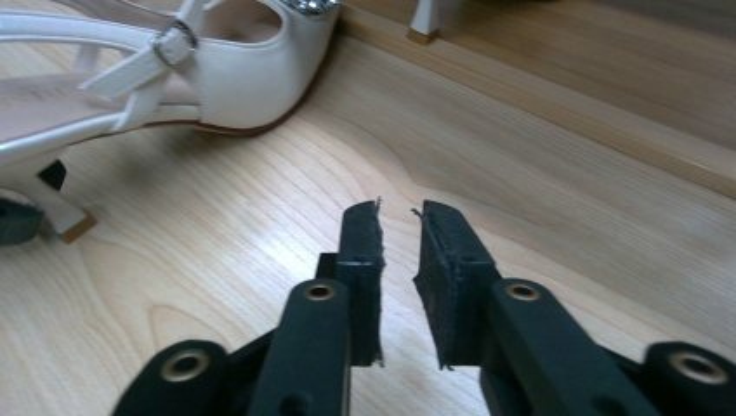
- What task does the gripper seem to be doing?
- It seems to be handling or arranging shoes on a wooden shelf or similar surface.
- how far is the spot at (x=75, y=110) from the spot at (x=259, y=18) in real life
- Close to 4.0in.
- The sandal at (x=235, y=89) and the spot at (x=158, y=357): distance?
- My estimate is 6.2in.
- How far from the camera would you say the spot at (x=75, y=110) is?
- About 6.0in from the camera.
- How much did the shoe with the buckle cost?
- The photo doesn't show its price.
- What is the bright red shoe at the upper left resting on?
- The shoe at the upper left is white, not red, and it rests on a light wood-grain surface.
